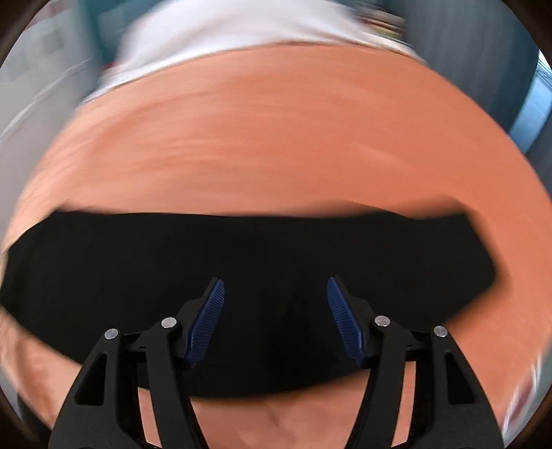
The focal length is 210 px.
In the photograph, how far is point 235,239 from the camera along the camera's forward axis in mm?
212

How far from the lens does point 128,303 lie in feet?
0.587

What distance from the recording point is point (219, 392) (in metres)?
0.136

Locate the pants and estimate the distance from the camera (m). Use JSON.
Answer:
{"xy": [259, 249], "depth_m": 0.206}

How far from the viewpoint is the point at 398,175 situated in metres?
0.255

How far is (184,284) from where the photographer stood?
7.45 inches

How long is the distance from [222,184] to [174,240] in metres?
0.091

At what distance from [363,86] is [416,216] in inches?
16.09

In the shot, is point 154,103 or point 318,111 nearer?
point 318,111

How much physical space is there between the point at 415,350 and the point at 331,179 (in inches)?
8.69

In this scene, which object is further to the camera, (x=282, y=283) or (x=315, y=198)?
(x=315, y=198)

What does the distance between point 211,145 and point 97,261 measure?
24.1 cm

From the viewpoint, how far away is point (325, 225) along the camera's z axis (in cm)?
21.7

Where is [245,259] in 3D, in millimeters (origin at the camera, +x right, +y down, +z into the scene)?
(-28, 30, 201)

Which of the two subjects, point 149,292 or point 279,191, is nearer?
point 149,292

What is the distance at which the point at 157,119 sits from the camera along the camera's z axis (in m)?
0.377

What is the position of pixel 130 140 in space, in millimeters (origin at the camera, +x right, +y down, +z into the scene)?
(-306, -187, 346)

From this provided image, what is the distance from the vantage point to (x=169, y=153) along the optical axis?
0.301m
